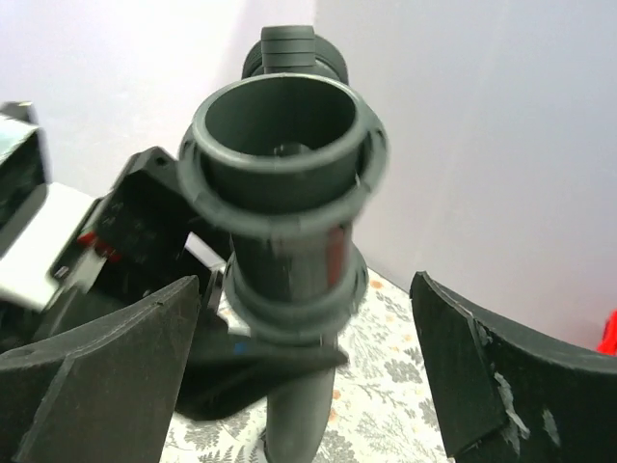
1. What is the depth separation between the surface at (211, 320) and the surface at (492, 194), the farther of the two?
50.7 centimeters
2. Along the optical axis, what's the offset from the surface at (479, 449) to the surface at (101, 261)?
7.2 centimeters
3. distance from camera to the surface at (357, 397)?
67.5 centimeters
4. Give an estimate of the distance between the surface at (523, 143) and the surface at (492, 194).
10.5 centimeters
5. Along the viewing direction, how far away is the surface at (523, 143)?
62.6 centimeters
6. From this vantage point, how far off is the surface at (181, 26)?
62.9 centimeters
7. Straight-line distance, the surface at (181, 26) to the surface at (211, 320)?
61.4 centimeters
8. need distance the surface at (357, 397) to the surface at (101, 261)
61.0 centimeters
